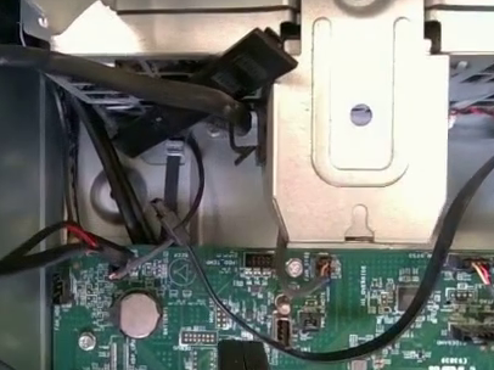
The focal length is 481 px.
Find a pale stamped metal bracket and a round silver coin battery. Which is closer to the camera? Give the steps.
Pale stamped metal bracket: at (358, 107), depth ≈ 13.3 cm
Round silver coin battery: at (138, 313), depth ≈ 21.6 cm
Depths: 13.3 < 21.6
Closer: pale stamped metal bracket
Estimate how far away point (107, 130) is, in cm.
22.4
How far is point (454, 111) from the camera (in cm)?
20.8
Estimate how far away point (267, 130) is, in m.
0.139
